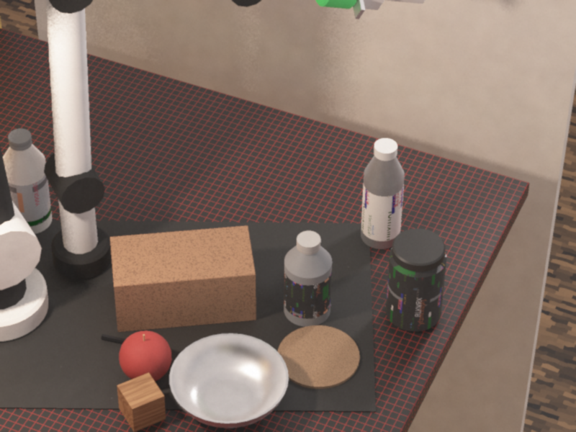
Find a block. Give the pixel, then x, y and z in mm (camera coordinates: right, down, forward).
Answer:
(141, 402), at (-177, 224, 2164)

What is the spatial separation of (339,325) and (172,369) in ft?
0.792

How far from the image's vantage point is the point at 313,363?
7.425 ft

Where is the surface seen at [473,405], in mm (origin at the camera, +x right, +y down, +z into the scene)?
(320, 328, 3098)

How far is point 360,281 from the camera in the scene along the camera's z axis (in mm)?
2375

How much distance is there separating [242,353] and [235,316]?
75mm

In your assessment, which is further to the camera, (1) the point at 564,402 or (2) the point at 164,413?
(1) the point at 564,402

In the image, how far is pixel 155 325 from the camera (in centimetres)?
230.5

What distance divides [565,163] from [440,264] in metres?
1.745

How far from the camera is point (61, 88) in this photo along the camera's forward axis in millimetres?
2171

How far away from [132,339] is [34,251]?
0.163 m

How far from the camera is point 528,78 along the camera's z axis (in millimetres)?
2585

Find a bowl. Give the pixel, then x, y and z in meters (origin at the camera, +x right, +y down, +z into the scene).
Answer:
(229, 380), at (-0.073, 0.206, 2.242)

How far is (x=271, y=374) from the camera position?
2.230 metres

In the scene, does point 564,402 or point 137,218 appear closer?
point 137,218

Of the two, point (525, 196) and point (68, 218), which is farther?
point (525, 196)

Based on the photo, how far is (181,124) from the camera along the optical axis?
2.605 m

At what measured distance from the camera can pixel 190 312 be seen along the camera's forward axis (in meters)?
2.297

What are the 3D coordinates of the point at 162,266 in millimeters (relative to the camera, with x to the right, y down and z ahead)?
(-159, 64, 2273)
